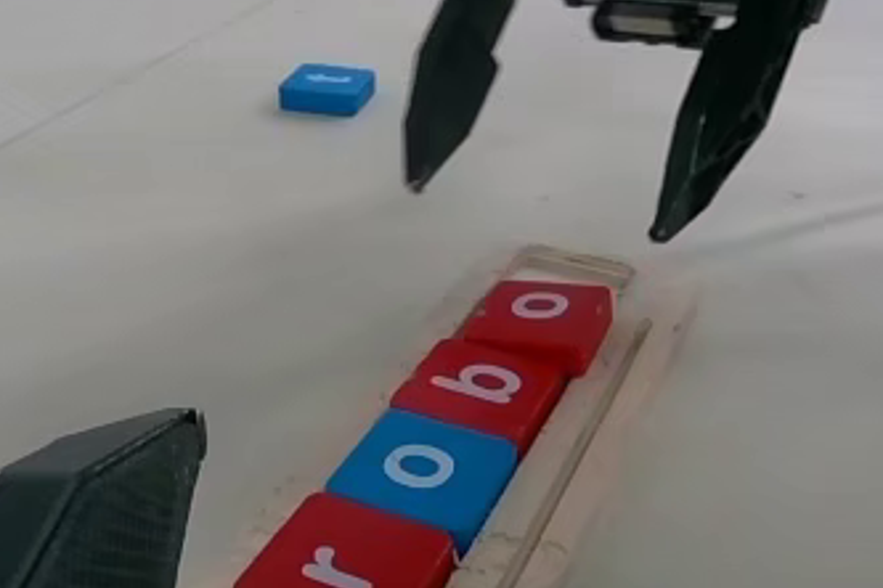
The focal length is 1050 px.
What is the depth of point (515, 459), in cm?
22.0
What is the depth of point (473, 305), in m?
0.274
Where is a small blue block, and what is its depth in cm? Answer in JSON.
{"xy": [327, 88], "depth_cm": 40.3}
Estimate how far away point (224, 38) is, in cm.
47.5
